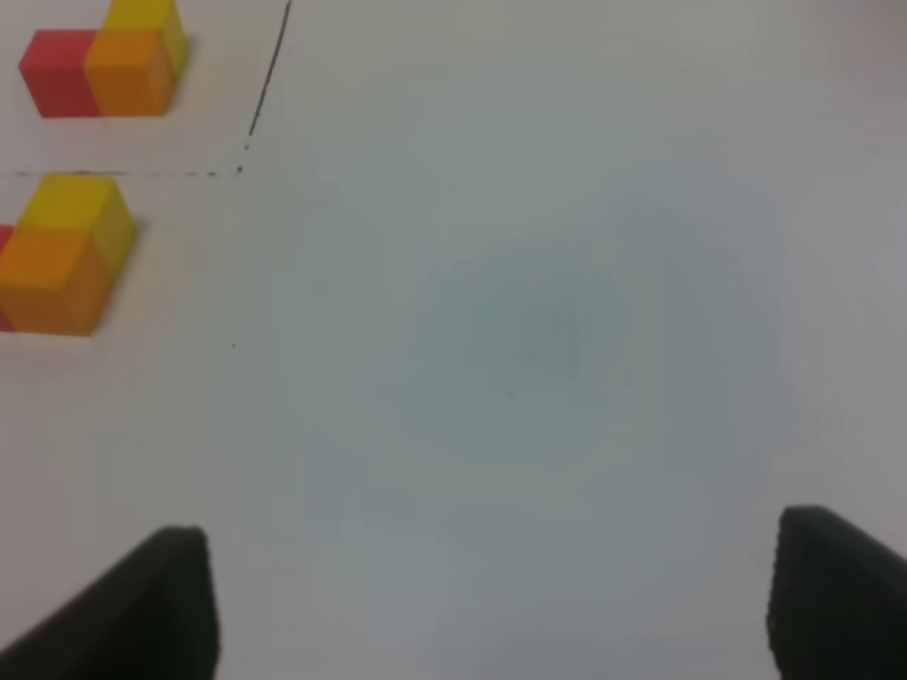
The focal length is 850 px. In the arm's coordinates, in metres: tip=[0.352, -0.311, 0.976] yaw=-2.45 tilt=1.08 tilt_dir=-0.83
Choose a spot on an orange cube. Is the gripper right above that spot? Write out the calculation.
Orange cube: pixel (58, 276)
Going straight down, the gripper lands: below the image
Offset right in the image ~ -0.217 m
Offset up in the image ~ 0.248 m
Image right, in the arm's axes = (cos(yaw), sin(yaw)) = (cos(-2.45), sin(-2.45)) = (-0.770, -0.638)
Image up, in the arm's axes = (-sin(yaw), cos(yaw)) = (0.638, -0.770)
Move = offset right * image right + offset up * image up = -0.217 * (-0.770, -0.638) + 0.248 * (0.638, -0.770) = (0.325, -0.053) m
Target = tip + move = (0.352, -0.311) + (0.325, -0.053) = (0.677, -0.364) m
Length of the move = sqrt(0.325**2 + (-0.053)**2) = 0.329 m
Lined up (within 0.02 m)? 0.329 >= 0.02, so no
